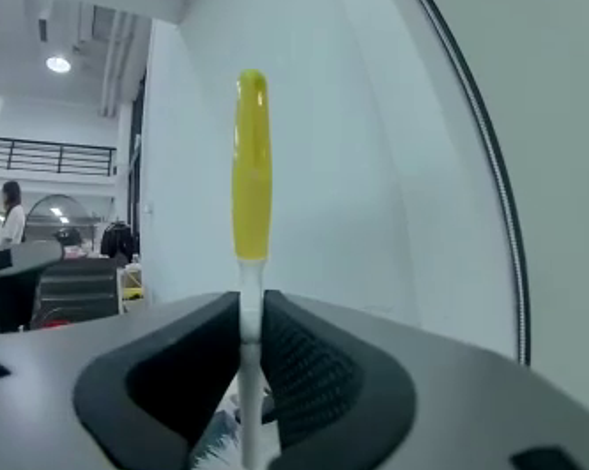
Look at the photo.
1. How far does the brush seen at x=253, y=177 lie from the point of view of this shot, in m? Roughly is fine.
Around 0.11 m.
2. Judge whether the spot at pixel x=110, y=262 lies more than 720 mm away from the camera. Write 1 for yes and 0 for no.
1
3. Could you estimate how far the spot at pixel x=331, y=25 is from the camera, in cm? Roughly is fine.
Around 50 cm.
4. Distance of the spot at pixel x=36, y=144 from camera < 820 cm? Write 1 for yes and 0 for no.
1
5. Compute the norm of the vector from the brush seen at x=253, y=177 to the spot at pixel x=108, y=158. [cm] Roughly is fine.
Around 619 cm.
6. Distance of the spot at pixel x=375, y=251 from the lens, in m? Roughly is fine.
Around 0.50 m.
